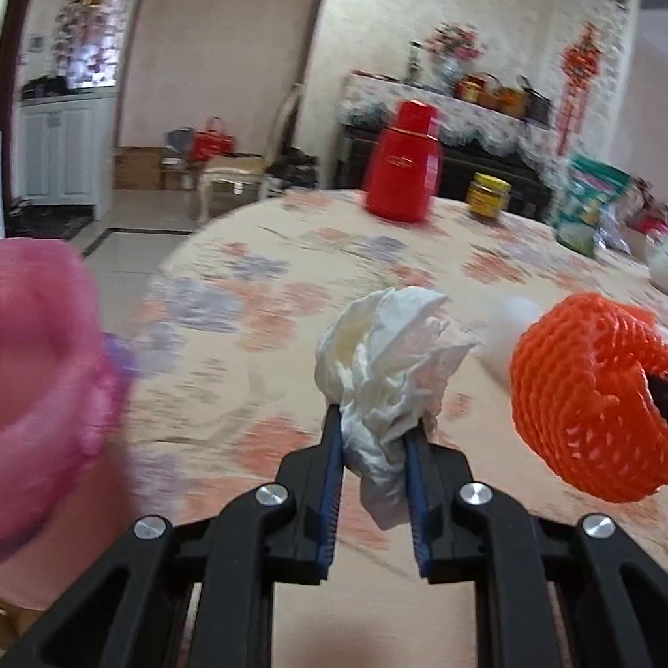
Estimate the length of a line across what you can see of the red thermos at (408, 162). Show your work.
Physical size ≈ 13.0 cm
Endpoints: (372, 152), (438, 170)
Size in pixels = √((438 - 372)² + (170 - 152)²) = 68 px
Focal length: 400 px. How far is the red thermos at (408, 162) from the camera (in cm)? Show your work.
Distance from the camera = focal length × physical size / size in pixels = 400 × 13.0 / 68 = 76.5 cm
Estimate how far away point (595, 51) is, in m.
2.03
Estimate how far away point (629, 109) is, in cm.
289.0
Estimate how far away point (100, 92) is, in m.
2.10
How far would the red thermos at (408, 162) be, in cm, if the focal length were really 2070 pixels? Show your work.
Distance from the camera = focal length × physical size / size in pixels = 2070 × 13.0 / 68 = 395.7 cm
